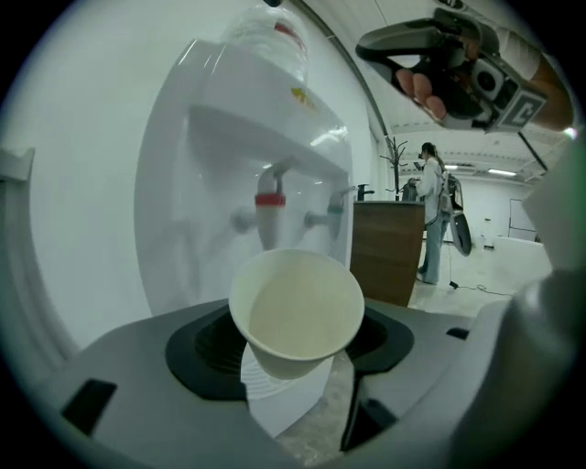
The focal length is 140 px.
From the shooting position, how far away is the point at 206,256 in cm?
12.1

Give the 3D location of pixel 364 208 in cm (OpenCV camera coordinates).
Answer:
(37.1, -13.1, 66.8)

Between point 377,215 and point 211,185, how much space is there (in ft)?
2.363

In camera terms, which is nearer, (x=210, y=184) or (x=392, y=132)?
(x=210, y=184)

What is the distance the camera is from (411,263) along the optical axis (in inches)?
21.71

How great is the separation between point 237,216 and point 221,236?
0.089 ft

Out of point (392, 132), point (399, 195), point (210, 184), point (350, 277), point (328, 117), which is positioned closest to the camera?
point (350, 277)

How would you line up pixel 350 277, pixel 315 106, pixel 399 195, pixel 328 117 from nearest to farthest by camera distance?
pixel 350 277
pixel 315 106
pixel 328 117
pixel 399 195

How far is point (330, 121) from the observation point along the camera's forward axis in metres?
0.183

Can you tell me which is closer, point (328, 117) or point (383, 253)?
point (328, 117)

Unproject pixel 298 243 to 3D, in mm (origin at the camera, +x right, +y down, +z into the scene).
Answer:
(8, 15, 214)

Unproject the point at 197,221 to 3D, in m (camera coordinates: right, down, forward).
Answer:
(-0.088, -0.011, 0.111)

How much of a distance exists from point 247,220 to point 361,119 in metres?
1.864

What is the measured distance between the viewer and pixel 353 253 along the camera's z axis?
752mm

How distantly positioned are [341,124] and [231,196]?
0.772 feet

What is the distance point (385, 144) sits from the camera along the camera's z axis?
2663mm

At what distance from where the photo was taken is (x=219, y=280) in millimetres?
132

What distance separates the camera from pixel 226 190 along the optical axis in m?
0.127

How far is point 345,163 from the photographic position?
0.222 metres

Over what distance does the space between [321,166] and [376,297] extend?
2.671ft

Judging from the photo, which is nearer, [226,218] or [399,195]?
[226,218]

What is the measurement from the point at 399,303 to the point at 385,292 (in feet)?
0.347

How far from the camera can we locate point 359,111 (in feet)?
3.883
